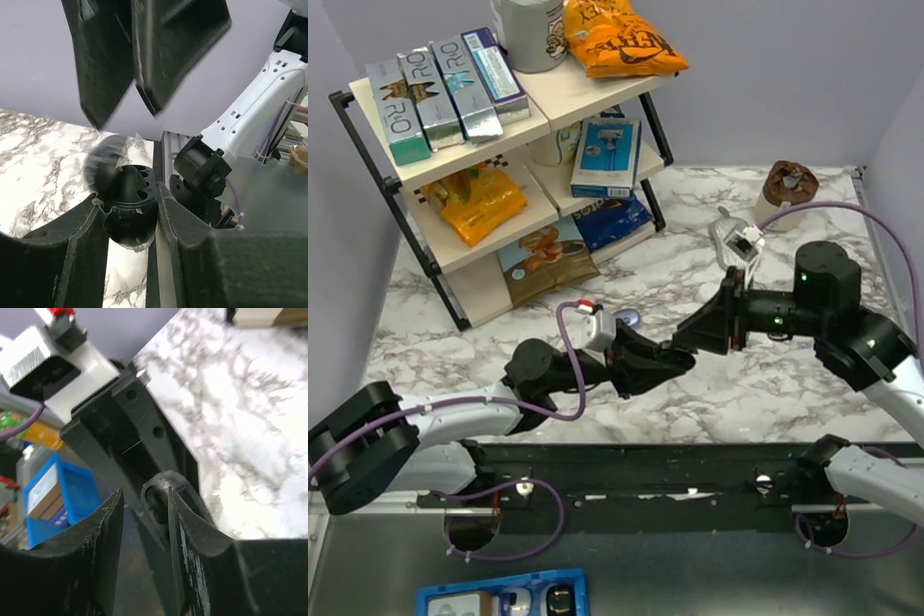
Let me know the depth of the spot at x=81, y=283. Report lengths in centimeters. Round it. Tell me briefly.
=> About 7cm.
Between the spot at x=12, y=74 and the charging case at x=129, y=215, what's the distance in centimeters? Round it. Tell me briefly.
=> Estimated: 71cm.
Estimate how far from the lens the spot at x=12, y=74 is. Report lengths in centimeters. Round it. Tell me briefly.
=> Looks like 65cm.
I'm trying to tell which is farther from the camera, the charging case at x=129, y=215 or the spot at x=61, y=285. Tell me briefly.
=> the charging case at x=129, y=215
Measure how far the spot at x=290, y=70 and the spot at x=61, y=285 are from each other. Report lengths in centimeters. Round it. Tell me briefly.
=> Straight line: 43cm.
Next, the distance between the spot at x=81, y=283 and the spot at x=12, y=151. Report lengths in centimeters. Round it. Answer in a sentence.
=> It's about 53cm.
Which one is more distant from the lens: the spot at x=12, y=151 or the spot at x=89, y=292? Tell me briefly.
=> The spot at x=12, y=151.
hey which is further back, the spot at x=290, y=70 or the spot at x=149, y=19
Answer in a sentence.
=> It would be the spot at x=290, y=70.
